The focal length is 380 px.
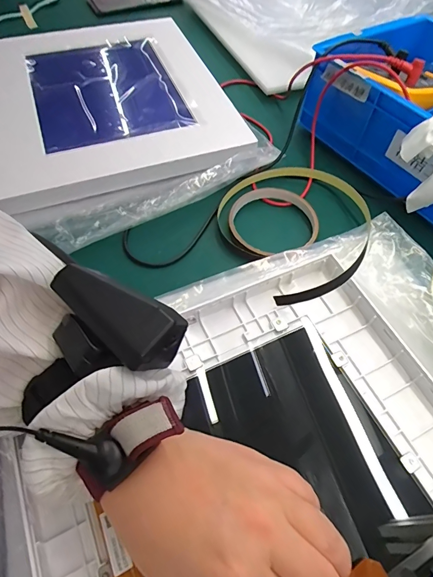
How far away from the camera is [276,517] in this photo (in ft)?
0.556

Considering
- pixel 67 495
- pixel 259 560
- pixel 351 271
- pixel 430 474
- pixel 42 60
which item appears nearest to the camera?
pixel 259 560

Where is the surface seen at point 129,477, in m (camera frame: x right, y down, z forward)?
(-0.040, 0.088, 0.183)

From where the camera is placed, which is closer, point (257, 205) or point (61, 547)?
point (61, 547)

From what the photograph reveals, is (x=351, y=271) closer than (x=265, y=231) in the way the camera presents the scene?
Yes

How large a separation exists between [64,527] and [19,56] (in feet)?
1.805

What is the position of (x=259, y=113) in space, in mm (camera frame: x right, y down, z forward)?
(60, -242, 515)

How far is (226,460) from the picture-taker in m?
0.191

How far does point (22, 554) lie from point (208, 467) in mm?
120

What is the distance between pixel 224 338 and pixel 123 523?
135 mm

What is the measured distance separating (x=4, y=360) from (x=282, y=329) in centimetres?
17.9

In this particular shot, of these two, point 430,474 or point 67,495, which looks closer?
point 67,495

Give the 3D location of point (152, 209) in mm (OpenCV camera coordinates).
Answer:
(-58, -73, 349)

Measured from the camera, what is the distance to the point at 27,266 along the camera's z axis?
0.200 metres

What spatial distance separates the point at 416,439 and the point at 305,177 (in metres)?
0.269

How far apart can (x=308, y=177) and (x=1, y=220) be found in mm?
291

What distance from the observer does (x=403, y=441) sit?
0.243 metres

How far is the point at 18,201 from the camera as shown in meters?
0.348

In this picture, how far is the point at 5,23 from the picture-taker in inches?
23.27

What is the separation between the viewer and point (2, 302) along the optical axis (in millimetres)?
201

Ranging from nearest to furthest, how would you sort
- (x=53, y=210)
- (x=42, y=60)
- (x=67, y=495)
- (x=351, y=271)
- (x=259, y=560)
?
(x=259, y=560) → (x=67, y=495) → (x=351, y=271) → (x=53, y=210) → (x=42, y=60)

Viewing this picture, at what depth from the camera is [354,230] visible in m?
0.336

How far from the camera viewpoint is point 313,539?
0.568ft
